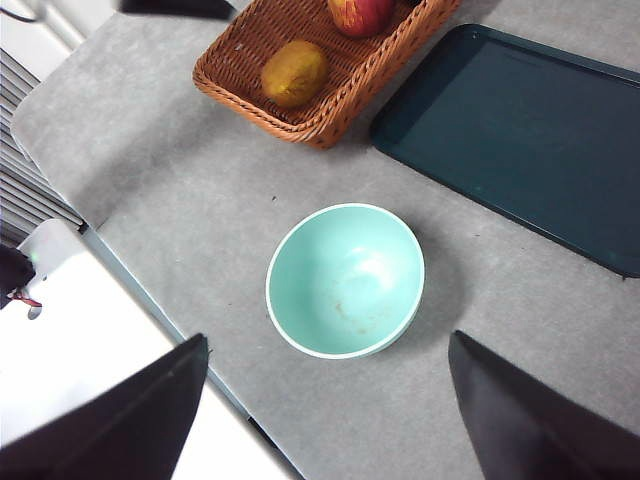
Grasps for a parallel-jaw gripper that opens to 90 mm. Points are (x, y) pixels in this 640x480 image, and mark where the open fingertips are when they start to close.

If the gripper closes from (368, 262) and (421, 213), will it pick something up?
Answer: Yes

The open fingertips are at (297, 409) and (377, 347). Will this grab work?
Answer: No

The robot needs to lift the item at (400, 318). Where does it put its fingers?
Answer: [[282, 347], [325, 309]]

